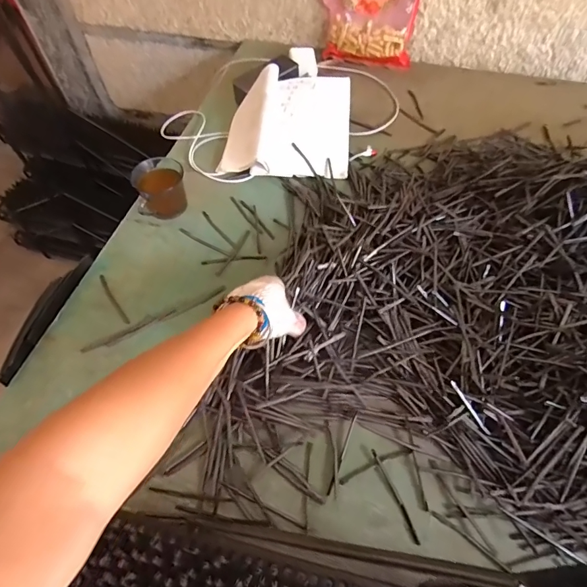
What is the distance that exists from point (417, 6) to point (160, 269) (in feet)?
2.380

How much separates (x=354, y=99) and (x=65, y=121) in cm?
83.6

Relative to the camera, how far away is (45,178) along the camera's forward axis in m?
1.232

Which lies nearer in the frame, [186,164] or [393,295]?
[393,295]

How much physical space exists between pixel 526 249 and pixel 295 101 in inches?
18.50

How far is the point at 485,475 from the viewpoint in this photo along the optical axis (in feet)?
1.424

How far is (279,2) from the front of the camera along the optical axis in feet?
2.914

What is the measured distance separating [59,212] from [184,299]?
0.796 metres

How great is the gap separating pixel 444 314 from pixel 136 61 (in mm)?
1080

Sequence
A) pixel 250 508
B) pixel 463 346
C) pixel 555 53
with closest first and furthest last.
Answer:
pixel 250 508, pixel 463 346, pixel 555 53

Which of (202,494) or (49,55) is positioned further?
(49,55)

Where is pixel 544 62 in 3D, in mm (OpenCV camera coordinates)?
(519, -478, 846)

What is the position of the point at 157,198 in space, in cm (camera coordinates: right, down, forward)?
(-20.5, -14.4, 61.9)

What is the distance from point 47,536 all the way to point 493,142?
79.6 centimetres

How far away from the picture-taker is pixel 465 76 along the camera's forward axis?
34.49 inches

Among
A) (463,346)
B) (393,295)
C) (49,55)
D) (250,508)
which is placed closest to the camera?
(250,508)

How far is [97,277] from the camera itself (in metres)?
0.595

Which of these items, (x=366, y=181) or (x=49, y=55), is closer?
(x=366, y=181)

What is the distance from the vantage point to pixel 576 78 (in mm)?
857

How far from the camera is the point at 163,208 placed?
63.2 cm

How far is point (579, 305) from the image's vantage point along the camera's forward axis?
0.463 metres

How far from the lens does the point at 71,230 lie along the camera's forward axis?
1229 mm

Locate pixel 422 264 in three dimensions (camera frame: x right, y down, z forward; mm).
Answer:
(172, -39, 545)
